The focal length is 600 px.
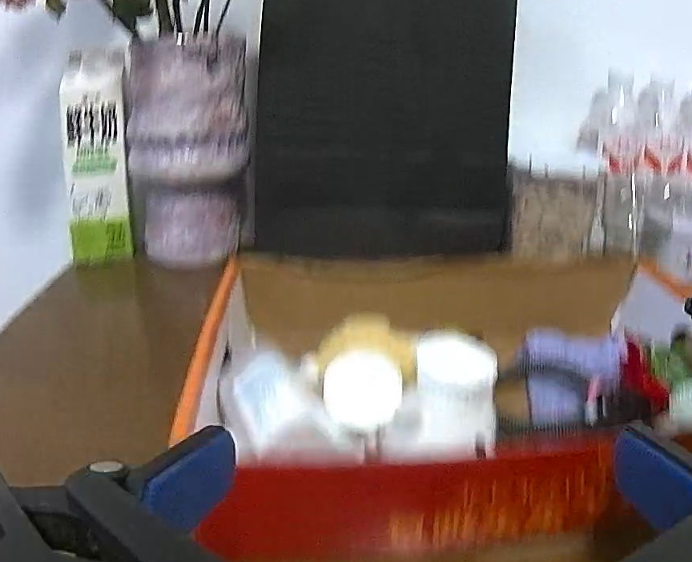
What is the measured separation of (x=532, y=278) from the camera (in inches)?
17.99

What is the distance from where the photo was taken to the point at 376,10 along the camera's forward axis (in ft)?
1.79

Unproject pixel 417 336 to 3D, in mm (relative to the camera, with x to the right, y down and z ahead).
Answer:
(57, 44, 472)

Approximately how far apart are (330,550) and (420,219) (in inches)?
16.15

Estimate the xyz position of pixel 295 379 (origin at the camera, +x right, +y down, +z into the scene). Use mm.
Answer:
(-27, 50, 304)

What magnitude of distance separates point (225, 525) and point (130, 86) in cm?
48.7

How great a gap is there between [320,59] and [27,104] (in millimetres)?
413

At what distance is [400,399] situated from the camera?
0.29 metres

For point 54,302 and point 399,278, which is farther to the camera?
point 54,302

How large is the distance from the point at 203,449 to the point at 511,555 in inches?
7.76

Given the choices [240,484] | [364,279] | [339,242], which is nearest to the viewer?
[240,484]

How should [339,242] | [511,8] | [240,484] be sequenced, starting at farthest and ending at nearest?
[339,242] > [511,8] > [240,484]

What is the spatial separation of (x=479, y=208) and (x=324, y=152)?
169 mm

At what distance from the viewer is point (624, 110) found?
25.25 inches

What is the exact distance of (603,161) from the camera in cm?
60.9

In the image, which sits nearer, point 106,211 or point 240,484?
point 240,484

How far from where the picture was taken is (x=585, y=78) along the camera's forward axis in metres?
0.66

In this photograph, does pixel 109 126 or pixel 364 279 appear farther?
pixel 109 126

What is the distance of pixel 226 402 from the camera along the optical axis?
11.98 inches

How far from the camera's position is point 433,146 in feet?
1.92

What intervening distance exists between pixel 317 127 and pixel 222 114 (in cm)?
9.9

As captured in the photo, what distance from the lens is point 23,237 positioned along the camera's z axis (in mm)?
746

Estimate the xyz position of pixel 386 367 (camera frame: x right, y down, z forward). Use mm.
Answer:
(21, 46, 316)
